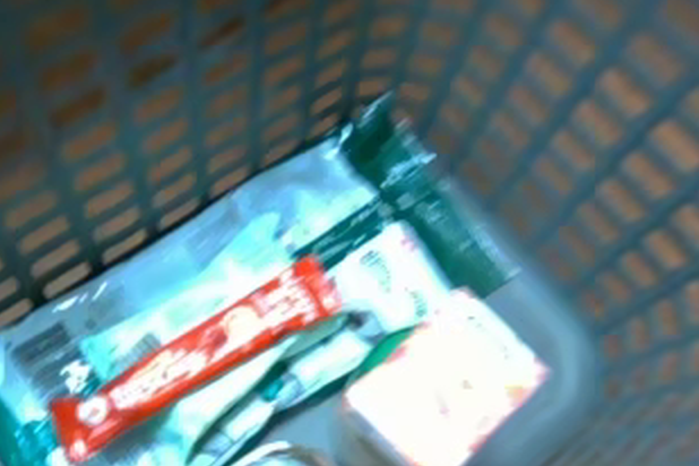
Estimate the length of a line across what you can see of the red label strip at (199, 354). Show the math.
Real size ≈ 15.4 cm
Opposite edges: (60, 436), (330, 279)
Apparent size = sqrt((330 - 60)^2 + (436 - 279)^2) = 312 px
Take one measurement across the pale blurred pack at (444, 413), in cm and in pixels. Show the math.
Real size ≈ 5.2 cm
Opposite edges: (389, 358), (481, 449)
Apparent size = sqrt((481 - 389)^2 + (449 - 358)^2) = 129 px
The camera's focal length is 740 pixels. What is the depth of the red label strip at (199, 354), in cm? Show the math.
Depth = focal length * real size / apparent size = 740 * 15.4 / 312 = 36.5 cm
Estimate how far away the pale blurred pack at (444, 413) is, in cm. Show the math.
Depth = focal length * real size / apparent size = 740 * 5.2 / 129 = 29.8 cm
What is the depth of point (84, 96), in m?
0.286
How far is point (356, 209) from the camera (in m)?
0.436
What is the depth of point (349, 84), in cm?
42.4
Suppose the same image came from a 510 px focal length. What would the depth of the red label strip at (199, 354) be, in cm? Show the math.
Depth = focal length * real size / apparent size = 510 * 15.4 / 312 = 25.2 cm
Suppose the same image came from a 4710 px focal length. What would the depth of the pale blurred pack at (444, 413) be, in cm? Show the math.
Depth = focal length * real size / apparent size = 4710 * 5.2 / 129 = 189.9 cm
